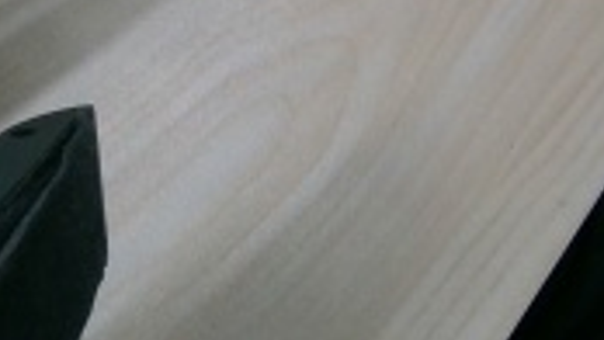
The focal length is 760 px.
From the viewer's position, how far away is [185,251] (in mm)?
139

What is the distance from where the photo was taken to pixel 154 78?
0.497 feet

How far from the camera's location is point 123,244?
0.447 feet

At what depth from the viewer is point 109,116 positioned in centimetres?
14.6

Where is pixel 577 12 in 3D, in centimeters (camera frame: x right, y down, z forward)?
(7.1, -4.0, 18.8)

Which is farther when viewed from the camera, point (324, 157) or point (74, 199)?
point (324, 157)

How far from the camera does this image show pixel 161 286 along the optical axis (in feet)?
0.443

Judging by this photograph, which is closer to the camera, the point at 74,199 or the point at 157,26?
the point at 74,199

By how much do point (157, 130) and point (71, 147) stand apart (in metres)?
0.061

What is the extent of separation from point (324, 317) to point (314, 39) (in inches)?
2.39

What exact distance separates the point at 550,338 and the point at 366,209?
0.388ft

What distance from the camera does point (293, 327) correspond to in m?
0.137

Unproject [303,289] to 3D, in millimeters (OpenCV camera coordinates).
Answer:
(0, 22, 141)

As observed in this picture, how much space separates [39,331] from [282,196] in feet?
0.242

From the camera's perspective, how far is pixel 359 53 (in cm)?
16.6

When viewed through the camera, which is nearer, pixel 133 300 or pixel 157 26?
pixel 133 300

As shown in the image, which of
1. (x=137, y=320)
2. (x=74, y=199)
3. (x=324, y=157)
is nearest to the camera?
(x=74, y=199)

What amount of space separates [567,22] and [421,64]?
4.5 centimetres

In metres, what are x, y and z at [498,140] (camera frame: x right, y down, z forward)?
(0.043, -0.007, 0.165)

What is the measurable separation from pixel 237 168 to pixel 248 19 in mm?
36

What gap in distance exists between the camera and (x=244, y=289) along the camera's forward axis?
13.8 centimetres

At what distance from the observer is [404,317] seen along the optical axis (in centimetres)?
14.3

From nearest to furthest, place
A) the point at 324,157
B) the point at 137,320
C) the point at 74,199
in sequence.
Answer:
the point at 74,199 → the point at 137,320 → the point at 324,157
